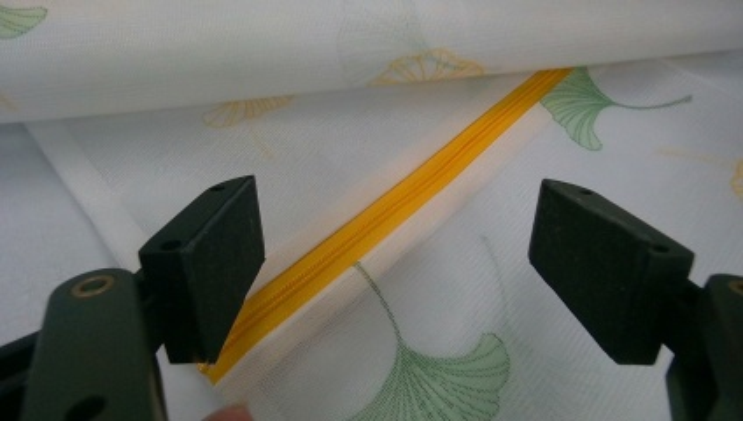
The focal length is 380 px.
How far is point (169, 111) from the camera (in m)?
0.149
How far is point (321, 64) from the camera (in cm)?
13.5
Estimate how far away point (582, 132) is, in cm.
14.9
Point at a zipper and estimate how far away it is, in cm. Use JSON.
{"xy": [268, 307], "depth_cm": 11.7}
